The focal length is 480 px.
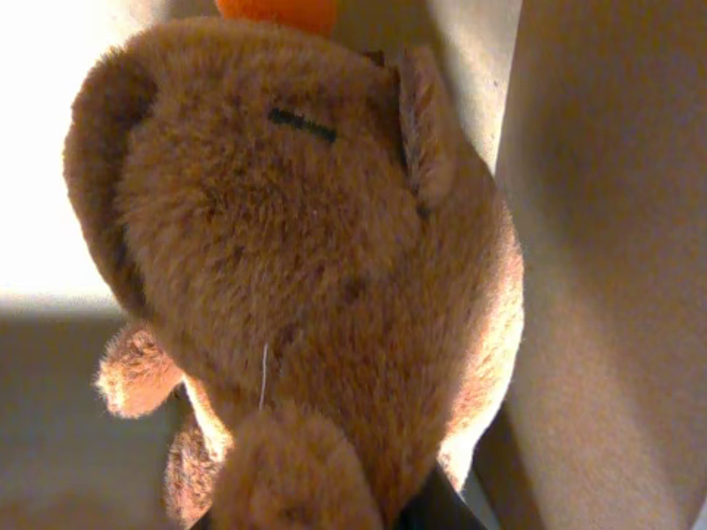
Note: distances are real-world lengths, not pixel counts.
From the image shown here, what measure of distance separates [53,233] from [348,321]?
112mm

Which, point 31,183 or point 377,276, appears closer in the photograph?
point 377,276

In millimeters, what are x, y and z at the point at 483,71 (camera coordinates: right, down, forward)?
(35, -52, 130)

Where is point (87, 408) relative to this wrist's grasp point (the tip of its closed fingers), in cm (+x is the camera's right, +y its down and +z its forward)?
(-8.8, 1.5, 6.6)

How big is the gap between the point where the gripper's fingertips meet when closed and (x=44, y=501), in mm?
134

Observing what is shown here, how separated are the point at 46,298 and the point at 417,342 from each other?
0.128 m

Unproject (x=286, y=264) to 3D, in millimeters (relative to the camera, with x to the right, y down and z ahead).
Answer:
(-9, 0, 66)

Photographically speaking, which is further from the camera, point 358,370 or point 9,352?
point 9,352

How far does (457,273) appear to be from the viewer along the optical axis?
0.232 feet

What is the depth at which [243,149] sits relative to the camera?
6.8 centimetres

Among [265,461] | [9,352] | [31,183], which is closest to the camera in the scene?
[265,461]

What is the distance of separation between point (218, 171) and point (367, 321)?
0.030m

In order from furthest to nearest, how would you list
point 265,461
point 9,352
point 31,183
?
point 9,352
point 31,183
point 265,461

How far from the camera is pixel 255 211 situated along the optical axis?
0.219 feet

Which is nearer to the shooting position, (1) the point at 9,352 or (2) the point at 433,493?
(2) the point at 433,493

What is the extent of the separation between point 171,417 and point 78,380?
0.033 m

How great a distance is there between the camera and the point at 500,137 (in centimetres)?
13.7

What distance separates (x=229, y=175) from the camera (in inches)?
2.66

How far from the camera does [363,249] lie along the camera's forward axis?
0.220 ft

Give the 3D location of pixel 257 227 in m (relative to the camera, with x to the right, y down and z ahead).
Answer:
(-0.014, -0.005, 0.066)

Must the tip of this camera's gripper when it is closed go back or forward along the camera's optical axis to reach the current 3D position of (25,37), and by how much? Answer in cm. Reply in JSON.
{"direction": "forward", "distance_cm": 2.0}

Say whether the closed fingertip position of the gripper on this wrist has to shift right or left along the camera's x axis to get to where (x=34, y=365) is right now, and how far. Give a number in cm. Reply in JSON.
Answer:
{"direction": "left", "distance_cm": 10.1}

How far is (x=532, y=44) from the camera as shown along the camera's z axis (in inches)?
4.64

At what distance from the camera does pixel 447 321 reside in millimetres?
69

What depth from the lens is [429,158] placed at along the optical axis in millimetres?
70

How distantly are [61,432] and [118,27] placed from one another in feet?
0.442

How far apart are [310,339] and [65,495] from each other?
0.508ft
